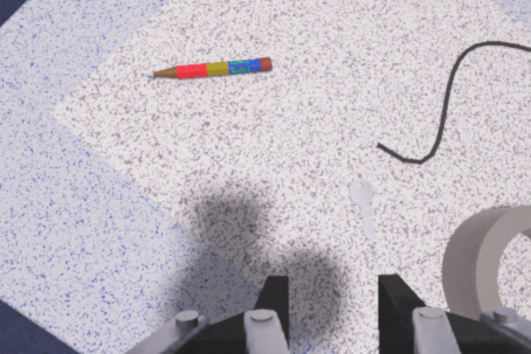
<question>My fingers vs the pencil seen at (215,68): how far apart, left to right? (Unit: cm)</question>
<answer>Left 7.0 cm</answer>
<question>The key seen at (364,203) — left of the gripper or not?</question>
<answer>No</answer>
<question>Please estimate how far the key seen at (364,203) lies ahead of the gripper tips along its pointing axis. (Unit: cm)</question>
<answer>Approx. 21.1 cm</answer>
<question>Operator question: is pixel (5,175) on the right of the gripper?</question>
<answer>No</answer>
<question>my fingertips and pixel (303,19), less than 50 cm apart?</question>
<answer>Yes</answer>
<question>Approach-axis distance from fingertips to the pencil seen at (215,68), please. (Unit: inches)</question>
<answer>Approx. 8.5 in</answer>
